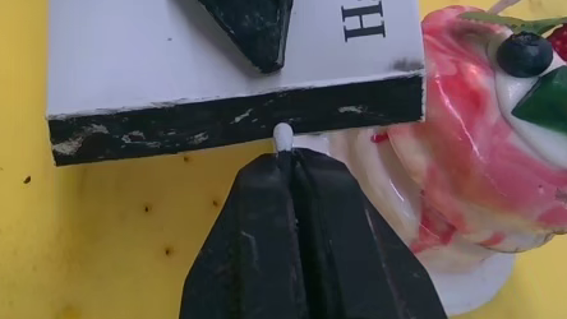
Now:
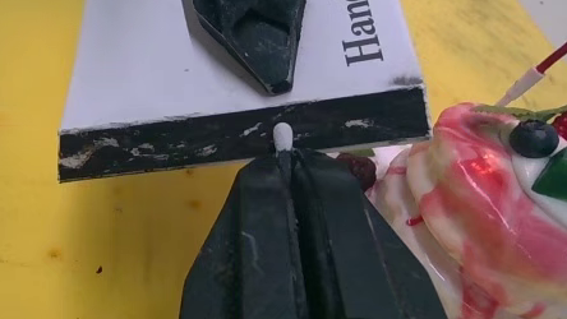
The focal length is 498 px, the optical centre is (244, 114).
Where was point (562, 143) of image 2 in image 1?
[556, 62]
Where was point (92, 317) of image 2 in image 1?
[17, 229]
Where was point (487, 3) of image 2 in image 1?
out of view
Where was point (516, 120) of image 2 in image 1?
[509, 31]
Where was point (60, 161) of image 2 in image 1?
moved
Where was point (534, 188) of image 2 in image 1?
[514, 112]
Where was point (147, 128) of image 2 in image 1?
moved
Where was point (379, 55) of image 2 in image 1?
moved
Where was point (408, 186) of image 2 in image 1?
hidden
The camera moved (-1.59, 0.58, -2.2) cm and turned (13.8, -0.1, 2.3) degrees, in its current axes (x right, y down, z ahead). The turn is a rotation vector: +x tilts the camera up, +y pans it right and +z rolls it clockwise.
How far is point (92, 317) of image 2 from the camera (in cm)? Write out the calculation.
In image 1: (17, 229)
Lens distortion: small
Without the rotation = (17, 229) rotated by (-13.8, 0.1, -2.3) degrees = (5, 376)
Shift in x = 5 - 92 = -87 px
Pixels from centre = 5 - 244 = -239 px
Depth = (focal length × move right - pixels from centre × move ahead) / shift = (498 × (-1.59) - (-239) × (-2.2)) / (-87) = (-791.82 - 525.8) / (-87) = -1317.62 / (-87) = 15.1 cm
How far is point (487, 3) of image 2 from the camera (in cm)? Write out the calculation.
In image 1: out of view, so can't triangulate
Estimated depth ≈ 46.5 cm
